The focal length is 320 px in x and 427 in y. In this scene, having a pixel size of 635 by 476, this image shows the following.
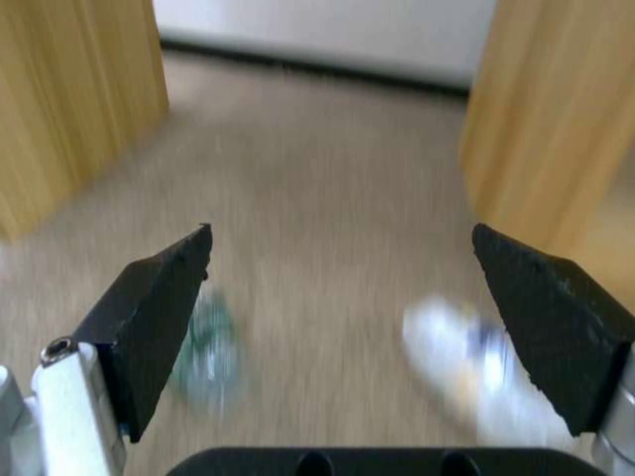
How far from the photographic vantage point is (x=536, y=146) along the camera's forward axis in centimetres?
35.0

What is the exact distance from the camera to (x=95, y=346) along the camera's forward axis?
6.9 cm

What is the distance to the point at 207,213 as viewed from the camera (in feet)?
1.647

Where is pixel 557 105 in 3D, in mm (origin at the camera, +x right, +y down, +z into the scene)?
(241, -100, 318)

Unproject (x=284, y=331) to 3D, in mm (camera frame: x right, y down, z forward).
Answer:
(-39, 81, 373)

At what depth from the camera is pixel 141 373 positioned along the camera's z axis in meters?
0.077

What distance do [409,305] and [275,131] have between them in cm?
41.9

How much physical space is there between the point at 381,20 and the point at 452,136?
29.7 cm

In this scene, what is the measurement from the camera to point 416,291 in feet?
1.385

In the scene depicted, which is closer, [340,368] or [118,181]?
[340,368]

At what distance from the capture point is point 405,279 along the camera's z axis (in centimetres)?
43.5

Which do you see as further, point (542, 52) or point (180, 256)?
point (542, 52)

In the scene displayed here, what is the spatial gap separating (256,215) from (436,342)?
0.302 m

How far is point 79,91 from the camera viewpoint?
497 millimetres

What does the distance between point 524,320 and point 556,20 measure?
361mm

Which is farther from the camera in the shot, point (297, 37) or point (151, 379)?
point (297, 37)

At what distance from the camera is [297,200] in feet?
1.755
